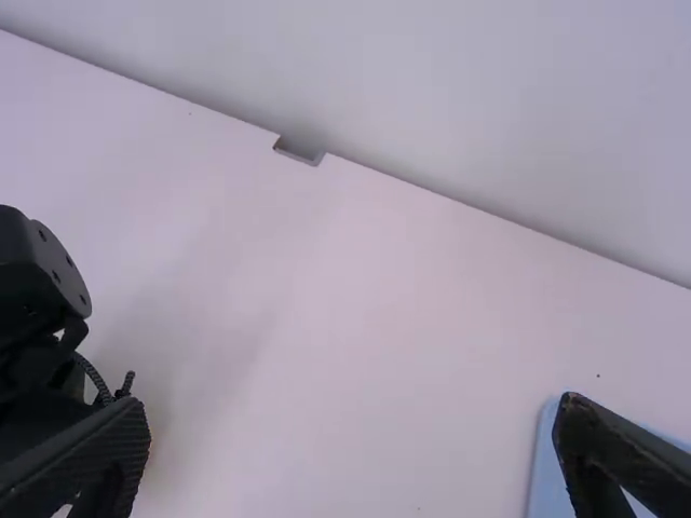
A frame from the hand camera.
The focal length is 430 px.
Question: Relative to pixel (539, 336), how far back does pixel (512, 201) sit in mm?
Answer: 78 mm

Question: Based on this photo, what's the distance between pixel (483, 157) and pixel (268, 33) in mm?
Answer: 285 mm

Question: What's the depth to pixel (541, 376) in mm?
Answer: 429 mm

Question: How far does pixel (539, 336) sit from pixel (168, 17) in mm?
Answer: 571 mm

